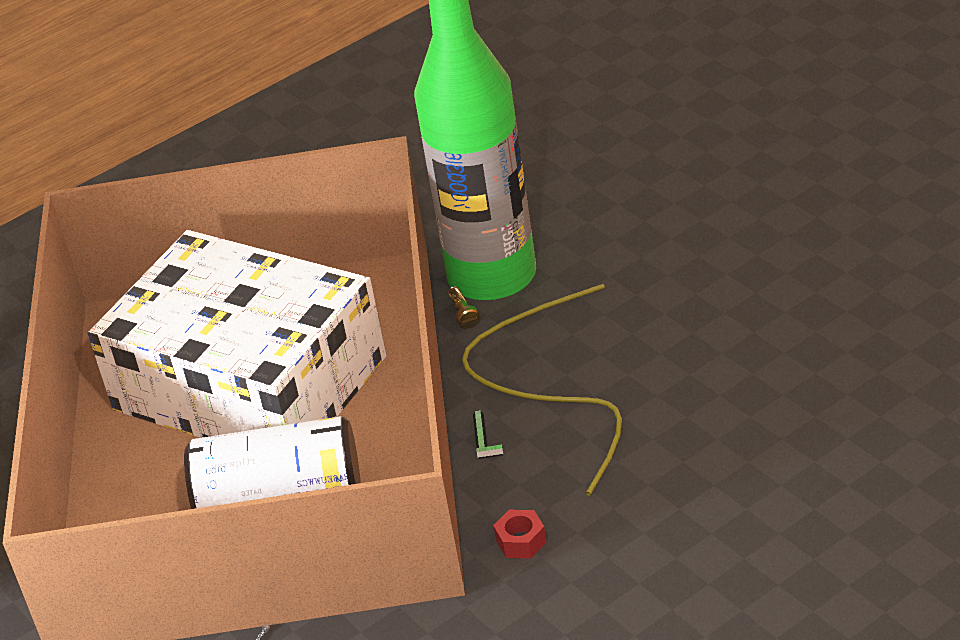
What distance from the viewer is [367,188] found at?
1740 mm

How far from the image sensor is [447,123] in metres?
1.619

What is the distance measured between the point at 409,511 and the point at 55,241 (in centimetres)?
45.2

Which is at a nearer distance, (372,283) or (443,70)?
(443,70)

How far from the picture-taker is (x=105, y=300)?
179.1 centimetres

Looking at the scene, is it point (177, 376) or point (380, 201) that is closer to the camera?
point (177, 376)

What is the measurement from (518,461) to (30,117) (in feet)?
6.739

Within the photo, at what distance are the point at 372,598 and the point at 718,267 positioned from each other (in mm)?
438

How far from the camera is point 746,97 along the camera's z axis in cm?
190.3

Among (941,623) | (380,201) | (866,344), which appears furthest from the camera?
(380,201)

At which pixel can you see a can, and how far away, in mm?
(270, 462), 1524 mm

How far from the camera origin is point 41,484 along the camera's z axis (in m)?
1.530

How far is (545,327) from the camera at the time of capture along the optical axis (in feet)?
5.565

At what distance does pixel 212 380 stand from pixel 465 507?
0.706 ft

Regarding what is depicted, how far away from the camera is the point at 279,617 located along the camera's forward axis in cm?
148.5

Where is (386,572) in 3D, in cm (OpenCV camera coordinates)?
(-6.5, 17.7, 146.5)

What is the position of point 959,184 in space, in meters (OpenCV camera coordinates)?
(0.405, -0.114, 1.769)

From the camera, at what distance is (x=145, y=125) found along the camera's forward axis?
11.078ft
